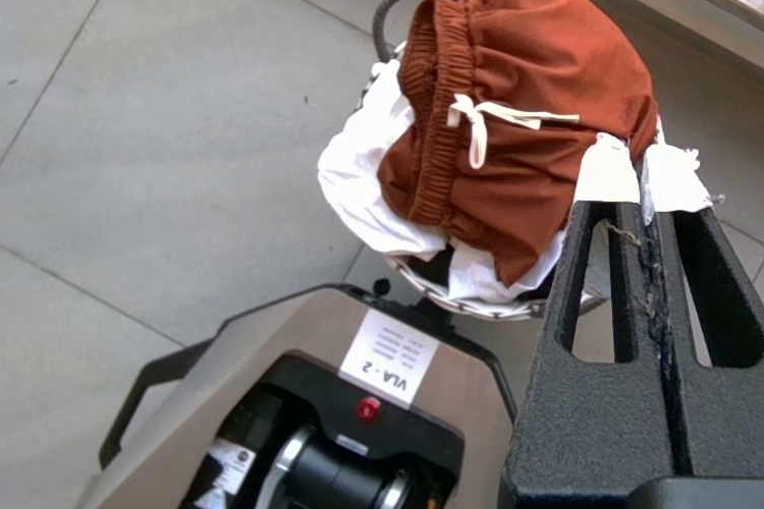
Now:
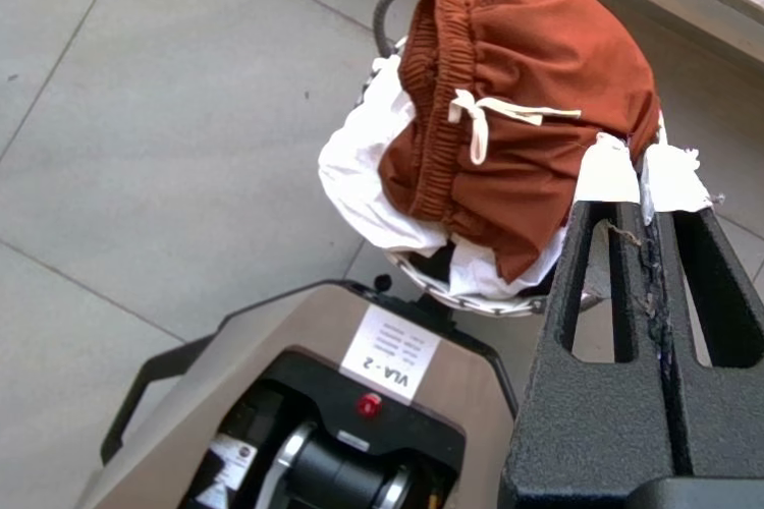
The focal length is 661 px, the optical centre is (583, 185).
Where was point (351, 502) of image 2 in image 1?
[350, 506]
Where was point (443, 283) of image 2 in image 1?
[442, 287]
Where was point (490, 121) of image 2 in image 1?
[489, 125]
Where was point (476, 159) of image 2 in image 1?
[475, 163]
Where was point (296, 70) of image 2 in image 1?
[296, 75]
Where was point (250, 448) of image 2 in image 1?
[248, 452]
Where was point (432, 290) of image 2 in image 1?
[431, 294]
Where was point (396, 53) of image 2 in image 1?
[396, 58]
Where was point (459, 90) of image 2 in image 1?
[458, 94]
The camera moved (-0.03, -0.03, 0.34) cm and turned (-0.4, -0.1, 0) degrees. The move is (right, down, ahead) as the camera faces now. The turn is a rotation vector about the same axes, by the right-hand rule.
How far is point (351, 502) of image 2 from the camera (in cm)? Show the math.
In image 1: (350, 506)
Lens distortion: small
With the camera's turn undone = (350, 506) rotated by (0.4, 0.1, 0) degrees = (352, 500)
Disparity in y = 500 - 502 = -2 px, too small to triangulate
Depth by eye ≈ 87.6 cm
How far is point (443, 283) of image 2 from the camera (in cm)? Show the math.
In image 1: (442, 287)
Lens distortion: small
With the camera's turn undone = (442, 287) rotated by (0.4, 0.1, 0) degrees = (443, 282)
Disparity in y = 282 - 283 = -1 px, too small to triangulate
Depth by eye ≈ 77.6 cm
